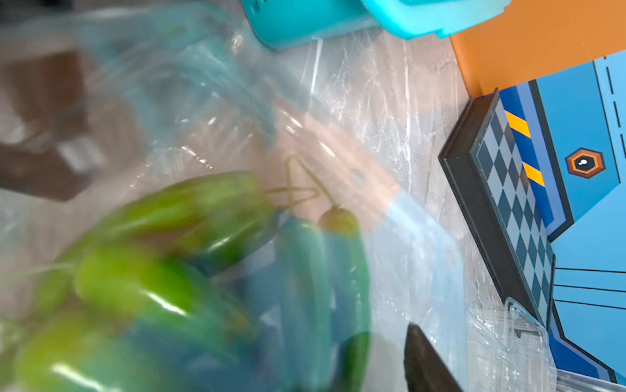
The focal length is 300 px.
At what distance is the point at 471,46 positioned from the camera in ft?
1.381

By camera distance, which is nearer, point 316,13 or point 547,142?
point 316,13

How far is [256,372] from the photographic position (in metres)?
0.078

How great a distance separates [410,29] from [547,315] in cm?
49.9

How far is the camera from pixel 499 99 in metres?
0.393

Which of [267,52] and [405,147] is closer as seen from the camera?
[267,52]

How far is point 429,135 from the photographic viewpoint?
0.329 meters

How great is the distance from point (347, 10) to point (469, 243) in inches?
12.94

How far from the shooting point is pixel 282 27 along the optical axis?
174 millimetres

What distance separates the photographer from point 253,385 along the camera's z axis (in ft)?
0.246

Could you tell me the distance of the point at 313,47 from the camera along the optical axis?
0.228 m

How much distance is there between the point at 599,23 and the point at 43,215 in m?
0.536

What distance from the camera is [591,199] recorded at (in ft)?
1.366

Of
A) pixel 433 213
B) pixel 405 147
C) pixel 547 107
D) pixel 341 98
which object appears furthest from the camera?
pixel 547 107

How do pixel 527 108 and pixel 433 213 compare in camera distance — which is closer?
pixel 433 213

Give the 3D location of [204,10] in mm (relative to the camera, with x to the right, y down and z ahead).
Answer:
(-64, -103, 176)

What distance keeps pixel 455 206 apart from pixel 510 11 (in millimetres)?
268

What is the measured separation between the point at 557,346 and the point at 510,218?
16.70 inches

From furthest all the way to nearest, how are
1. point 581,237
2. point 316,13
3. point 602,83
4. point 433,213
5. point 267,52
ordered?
point 581,237, point 602,83, point 433,213, point 267,52, point 316,13

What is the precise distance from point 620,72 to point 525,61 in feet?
0.352

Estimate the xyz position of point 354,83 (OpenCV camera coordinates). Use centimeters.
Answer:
(3.7, -9.4, 25.4)

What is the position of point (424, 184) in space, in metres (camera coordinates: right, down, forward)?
(0.123, -0.012, 0.314)

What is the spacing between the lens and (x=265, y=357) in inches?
3.30
